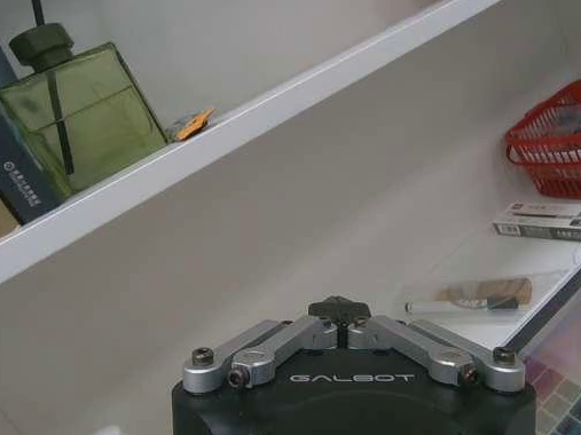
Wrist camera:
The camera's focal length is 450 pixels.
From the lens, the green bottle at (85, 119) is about 34 cm away.
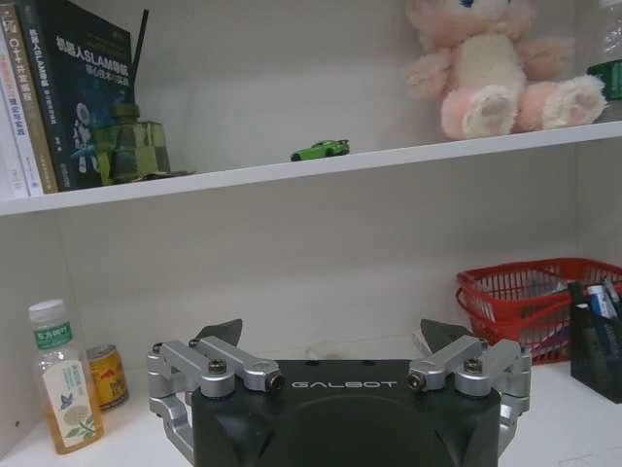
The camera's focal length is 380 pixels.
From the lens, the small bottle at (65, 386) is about 50 cm away.
